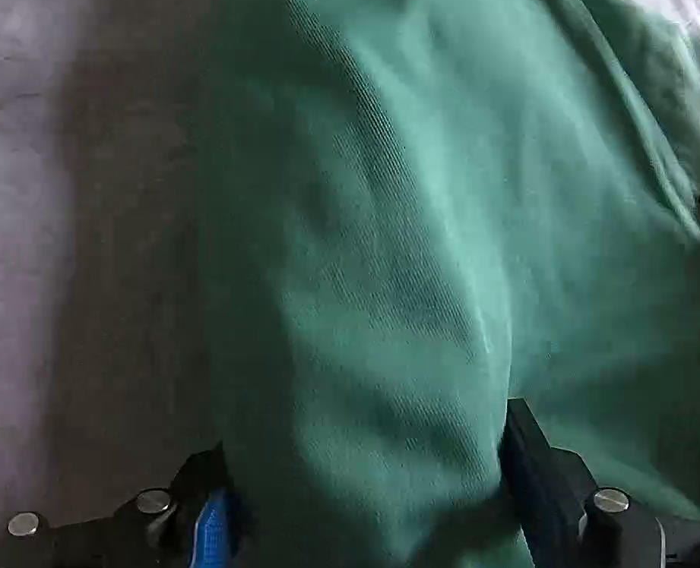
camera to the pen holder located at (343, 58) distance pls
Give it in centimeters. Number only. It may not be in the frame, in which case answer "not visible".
not visible
